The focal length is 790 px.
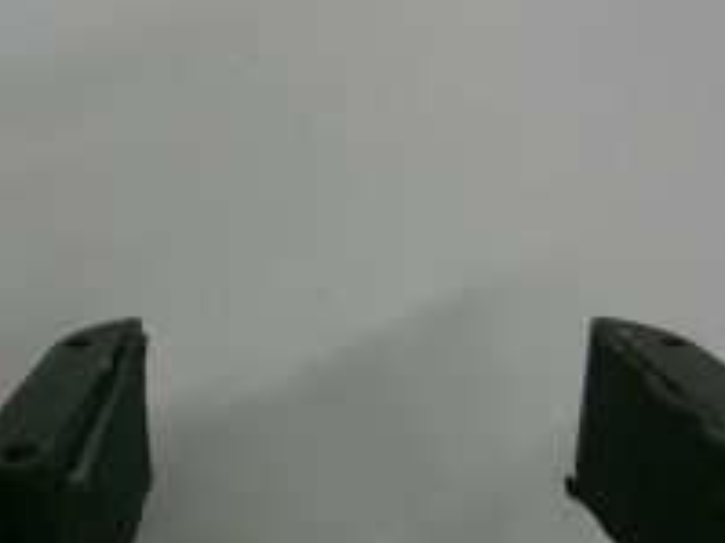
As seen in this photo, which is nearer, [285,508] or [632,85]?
[285,508]

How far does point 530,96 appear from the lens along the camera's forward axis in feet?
0.56

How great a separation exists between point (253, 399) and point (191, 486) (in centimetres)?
1.8

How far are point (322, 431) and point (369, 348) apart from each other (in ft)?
0.06

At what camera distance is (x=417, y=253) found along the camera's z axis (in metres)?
0.15

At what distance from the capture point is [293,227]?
0.15m

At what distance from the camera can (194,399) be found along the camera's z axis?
13.3 centimetres

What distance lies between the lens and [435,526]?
0.441 ft

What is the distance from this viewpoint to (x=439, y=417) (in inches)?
5.59

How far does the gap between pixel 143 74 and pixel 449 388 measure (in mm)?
84

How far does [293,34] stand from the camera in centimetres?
16.5

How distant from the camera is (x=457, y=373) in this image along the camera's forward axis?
0.15 metres

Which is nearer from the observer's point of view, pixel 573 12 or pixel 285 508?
pixel 285 508

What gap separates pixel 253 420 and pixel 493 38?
0.10 metres

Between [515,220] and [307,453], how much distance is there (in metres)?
0.06

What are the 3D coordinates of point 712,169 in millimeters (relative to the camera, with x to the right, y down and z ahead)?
(74, -21, 175)

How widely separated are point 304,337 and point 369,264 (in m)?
0.02

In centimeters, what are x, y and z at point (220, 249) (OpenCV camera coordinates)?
(-2.6, -0.4, 14.4)

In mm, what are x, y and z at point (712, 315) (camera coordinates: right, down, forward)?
(69, 9, 162)

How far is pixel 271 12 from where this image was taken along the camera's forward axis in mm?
166
